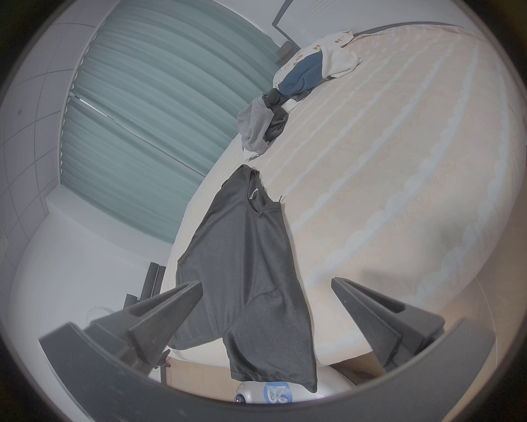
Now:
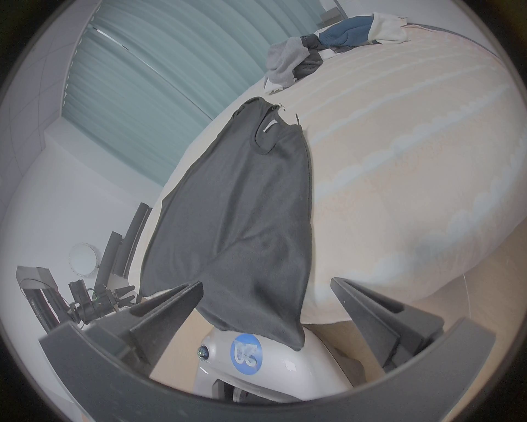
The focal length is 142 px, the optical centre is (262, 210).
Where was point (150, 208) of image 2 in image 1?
[162, 267]
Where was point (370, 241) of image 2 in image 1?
[331, 324]
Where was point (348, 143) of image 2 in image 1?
[315, 239]
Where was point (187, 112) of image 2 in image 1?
[180, 172]
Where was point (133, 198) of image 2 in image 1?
[142, 258]
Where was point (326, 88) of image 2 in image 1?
[294, 160]
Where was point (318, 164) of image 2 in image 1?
[295, 261]
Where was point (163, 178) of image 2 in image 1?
[170, 235]
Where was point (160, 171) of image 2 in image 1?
[165, 229]
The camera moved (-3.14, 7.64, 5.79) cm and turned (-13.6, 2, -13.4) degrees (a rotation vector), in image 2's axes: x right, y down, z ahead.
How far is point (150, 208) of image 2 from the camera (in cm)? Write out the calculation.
In image 1: (162, 267)
Lens distortion: too large to triangulate
Depth by eye ≈ 196.3 cm
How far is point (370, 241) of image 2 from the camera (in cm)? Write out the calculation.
In image 1: (331, 324)
Lens distortion: too large to triangulate
Depth by eye ≈ 7.7 cm
